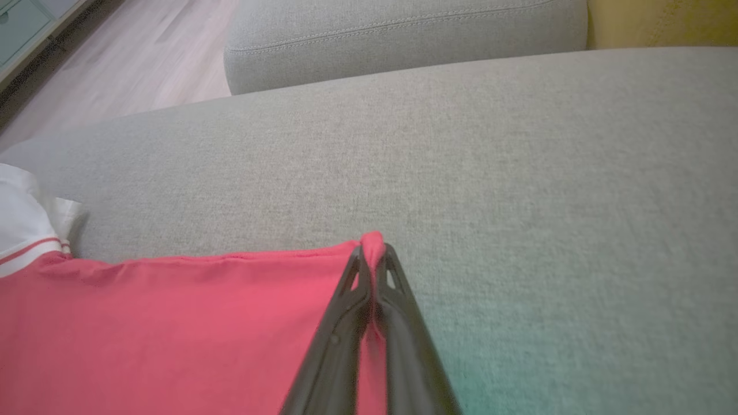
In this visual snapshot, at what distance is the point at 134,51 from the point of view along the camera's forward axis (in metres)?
1.432

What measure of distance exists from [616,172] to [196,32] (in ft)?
5.900

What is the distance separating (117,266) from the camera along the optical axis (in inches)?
7.42

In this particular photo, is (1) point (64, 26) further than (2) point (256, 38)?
Yes

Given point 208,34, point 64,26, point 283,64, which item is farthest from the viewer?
point 64,26

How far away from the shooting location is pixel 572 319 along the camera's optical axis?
133 millimetres

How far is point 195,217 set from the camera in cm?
21.2

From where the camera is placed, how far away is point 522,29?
0.357 metres

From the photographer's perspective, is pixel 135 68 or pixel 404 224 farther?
pixel 135 68

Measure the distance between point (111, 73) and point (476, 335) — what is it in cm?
200.4

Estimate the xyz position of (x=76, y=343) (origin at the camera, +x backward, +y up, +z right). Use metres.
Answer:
(-0.170, -0.072, -0.185)

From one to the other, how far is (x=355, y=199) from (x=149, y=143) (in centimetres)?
25.0

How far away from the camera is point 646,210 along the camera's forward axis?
5.94 inches

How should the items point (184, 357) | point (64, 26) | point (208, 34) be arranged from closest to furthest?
point (184, 357) < point (208, 34) < point (64, 26)

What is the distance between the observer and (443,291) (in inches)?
5.89

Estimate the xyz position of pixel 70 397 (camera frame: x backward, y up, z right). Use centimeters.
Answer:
(-15.4, -9.8, -17.4)

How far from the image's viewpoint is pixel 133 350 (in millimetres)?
158

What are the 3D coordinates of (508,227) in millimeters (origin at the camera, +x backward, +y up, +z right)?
(-160, 1, 80)

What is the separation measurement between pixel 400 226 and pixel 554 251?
0.275 feet

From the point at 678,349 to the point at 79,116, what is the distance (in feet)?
6.274

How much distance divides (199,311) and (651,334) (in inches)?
9.11

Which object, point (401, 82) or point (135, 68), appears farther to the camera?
point (135, 68)

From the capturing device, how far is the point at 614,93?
201 mm
